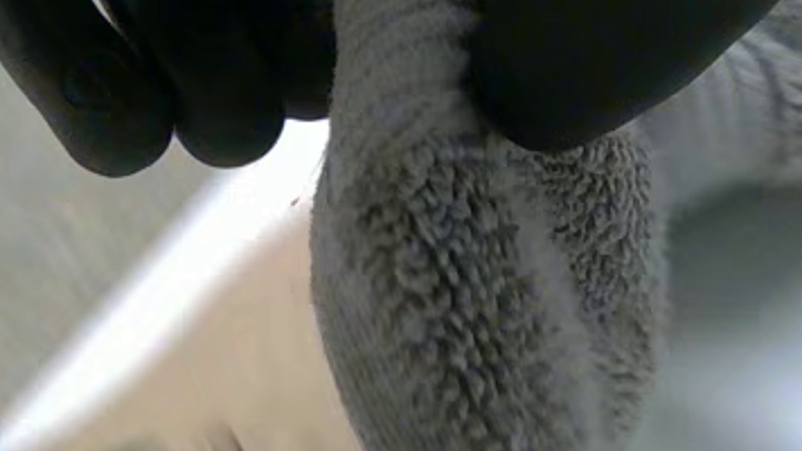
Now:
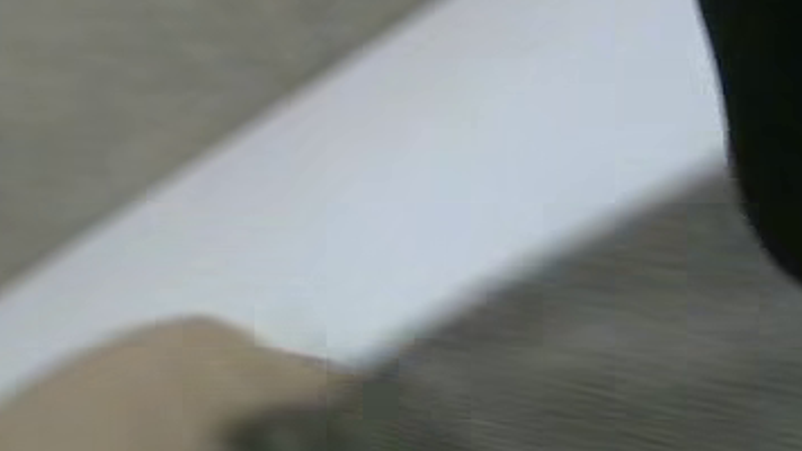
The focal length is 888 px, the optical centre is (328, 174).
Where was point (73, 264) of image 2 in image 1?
[225, 194]
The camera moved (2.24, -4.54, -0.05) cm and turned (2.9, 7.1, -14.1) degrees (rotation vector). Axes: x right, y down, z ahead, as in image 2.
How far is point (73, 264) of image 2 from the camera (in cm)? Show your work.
Same point in image 1: (225, 194)
Lens distortion: small
Without the rotation = (225, 194) rotated by (-2.9, -7.1, 14.1) degrees = (105, 200)
Disparity in y = 200 - 264 = -64 px
Pixels from centre = 200 - 174 = 26 px
Depth = (focal length * move down - pixels from centre * move ahead) / disparity = (888 * (-4.54) - 26 * (-0.05)) / (-64) = (-4031.52 - (-1.3)) / (-64) = -4030.22 / (-64) = 63.0 cm
